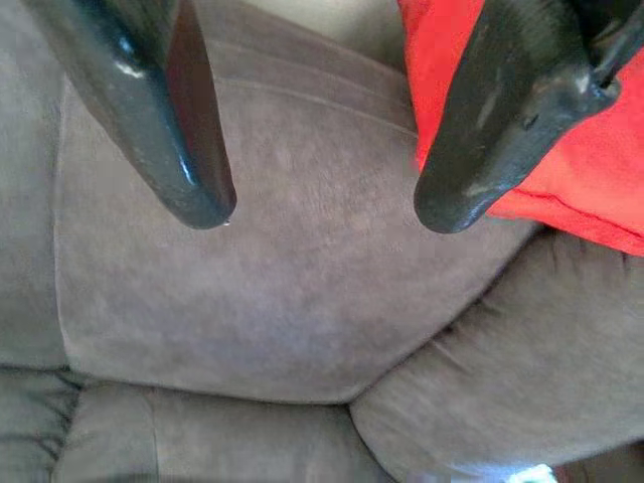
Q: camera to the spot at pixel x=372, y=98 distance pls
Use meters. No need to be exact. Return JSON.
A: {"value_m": 0.39}
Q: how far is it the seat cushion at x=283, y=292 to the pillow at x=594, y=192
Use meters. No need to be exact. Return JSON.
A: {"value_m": 0.30}
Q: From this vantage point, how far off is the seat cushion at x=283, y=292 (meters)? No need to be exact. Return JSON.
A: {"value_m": 0.44}
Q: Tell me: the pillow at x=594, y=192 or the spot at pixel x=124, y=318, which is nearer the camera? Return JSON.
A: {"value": "pillow at x=594, y=192"}
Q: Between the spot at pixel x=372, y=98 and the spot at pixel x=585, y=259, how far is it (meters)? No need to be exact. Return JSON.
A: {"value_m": 0.26}
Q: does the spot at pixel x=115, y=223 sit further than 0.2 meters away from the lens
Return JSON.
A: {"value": true}
